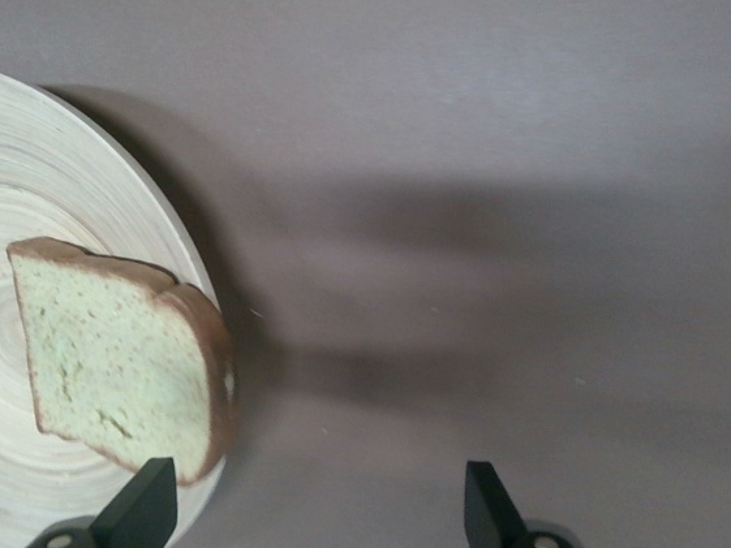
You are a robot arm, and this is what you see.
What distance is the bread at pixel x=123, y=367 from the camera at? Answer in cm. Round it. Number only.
25
